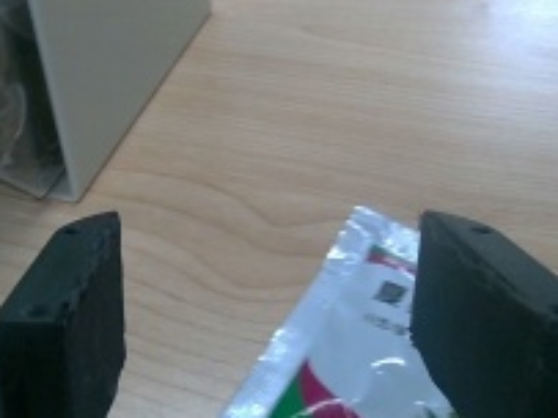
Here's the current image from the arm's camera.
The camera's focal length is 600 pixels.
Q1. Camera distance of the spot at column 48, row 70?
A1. 174 mm

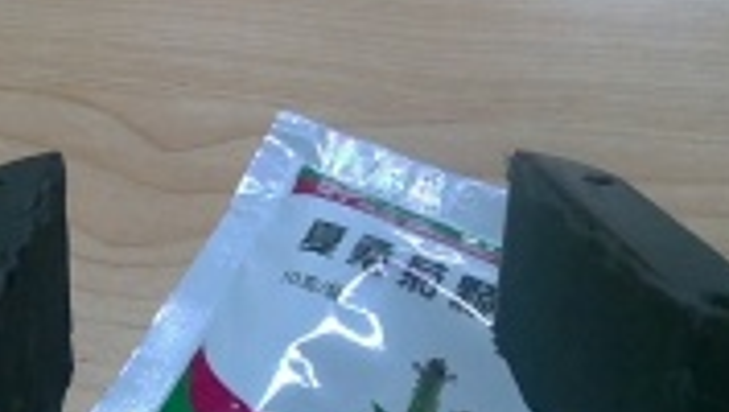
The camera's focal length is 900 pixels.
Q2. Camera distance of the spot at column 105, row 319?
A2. 162 mm

